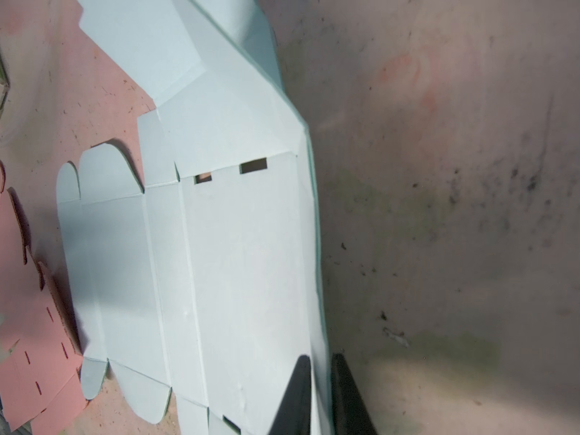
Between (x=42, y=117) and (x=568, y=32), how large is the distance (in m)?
0.380

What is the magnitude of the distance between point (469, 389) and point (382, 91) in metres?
0.116

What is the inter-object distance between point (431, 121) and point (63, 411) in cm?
49.7

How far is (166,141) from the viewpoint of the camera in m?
0.162

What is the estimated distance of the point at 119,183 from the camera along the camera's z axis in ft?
0.657

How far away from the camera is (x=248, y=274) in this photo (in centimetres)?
13.1

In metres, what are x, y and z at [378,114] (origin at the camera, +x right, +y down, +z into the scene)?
(0.037, -0.039, 0.098)

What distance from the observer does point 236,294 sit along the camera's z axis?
137 millimetres

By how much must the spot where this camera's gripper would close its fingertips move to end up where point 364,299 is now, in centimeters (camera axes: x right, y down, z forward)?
(2.5, -1.9, 1.6)

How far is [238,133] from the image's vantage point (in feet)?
0.409

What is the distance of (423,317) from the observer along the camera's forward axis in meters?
0.095

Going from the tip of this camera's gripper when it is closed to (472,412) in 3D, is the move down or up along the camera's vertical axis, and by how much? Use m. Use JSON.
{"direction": "down", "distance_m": 0.019}

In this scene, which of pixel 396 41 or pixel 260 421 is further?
pixel 260 421

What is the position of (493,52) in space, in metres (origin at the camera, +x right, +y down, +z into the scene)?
(0.068, -0.052, 0.077)

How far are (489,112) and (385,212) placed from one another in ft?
0.157

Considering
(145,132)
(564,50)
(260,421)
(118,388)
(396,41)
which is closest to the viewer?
(564,50)

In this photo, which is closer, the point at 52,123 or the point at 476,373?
the point at 476,373

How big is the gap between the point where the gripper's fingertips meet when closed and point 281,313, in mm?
34

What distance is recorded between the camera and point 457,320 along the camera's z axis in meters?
0.088

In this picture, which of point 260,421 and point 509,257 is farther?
point 260,421

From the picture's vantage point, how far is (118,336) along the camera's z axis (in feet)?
0.749

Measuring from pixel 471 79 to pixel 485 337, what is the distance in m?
0.088

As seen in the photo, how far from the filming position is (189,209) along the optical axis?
15.4 cm

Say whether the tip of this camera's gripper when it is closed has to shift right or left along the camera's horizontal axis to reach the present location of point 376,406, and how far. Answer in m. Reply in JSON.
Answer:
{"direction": "right", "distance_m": 0.031}

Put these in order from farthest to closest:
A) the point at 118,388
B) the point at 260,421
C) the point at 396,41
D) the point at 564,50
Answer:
the point at 118,388, the point at 260,421, the point at 396,41, the point at 564,50

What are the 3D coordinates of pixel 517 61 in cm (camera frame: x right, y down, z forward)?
(7.4, -4.8, 7.3)

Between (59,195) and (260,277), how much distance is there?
0.252 m
